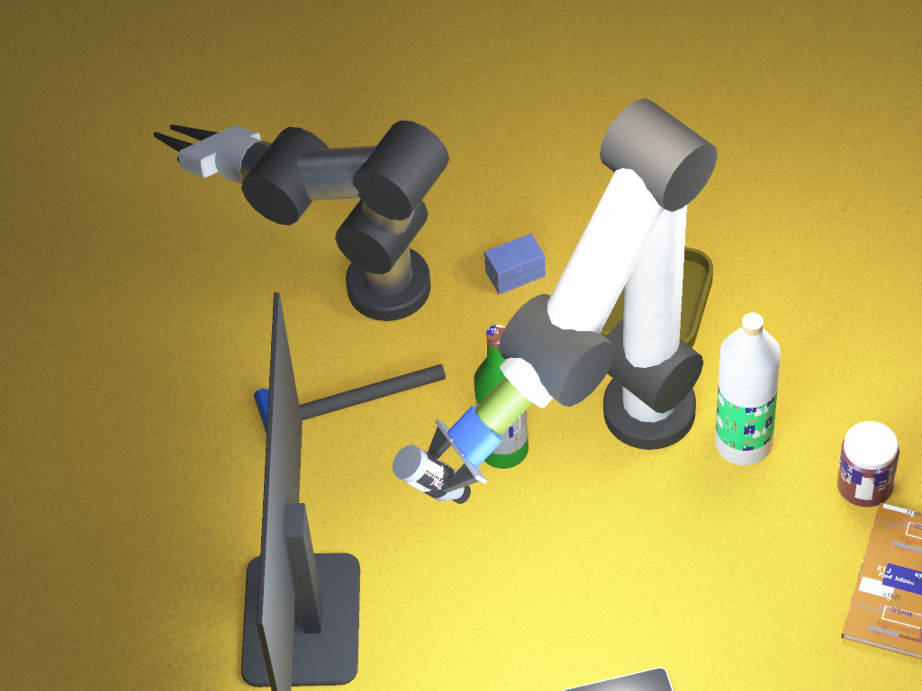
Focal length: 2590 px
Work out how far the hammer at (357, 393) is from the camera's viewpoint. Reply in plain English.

In this image, the depth of the hammer at (357, 393) is roughly 4.03 m.

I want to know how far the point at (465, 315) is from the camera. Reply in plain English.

The distance from the camera to the point at (465, 315) comes out to 4.14 m.

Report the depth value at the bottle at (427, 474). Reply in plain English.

From the look of it, the bottle at (427, 474) is 3.55 m from the camera.

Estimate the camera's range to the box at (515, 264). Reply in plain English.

From where the picture was taken, the box at (515, 264) is about 4.12 m away.

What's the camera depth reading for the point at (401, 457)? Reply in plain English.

In this image, the depth of the point at (401, 457) is roughly 3.57 m.

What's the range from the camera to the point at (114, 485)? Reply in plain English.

The range from the camera to the point at (114, 485) is 3.98 m.

